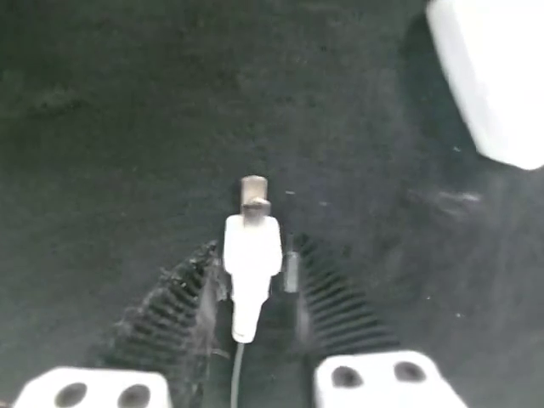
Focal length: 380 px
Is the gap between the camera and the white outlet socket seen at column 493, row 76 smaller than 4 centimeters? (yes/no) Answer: No
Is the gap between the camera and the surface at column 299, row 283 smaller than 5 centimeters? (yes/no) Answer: No
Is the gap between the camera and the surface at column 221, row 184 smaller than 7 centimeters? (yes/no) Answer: No
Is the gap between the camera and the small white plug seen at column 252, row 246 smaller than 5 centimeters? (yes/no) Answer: No
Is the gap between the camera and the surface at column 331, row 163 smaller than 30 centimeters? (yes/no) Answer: Yes
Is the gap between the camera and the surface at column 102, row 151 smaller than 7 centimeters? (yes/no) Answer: No
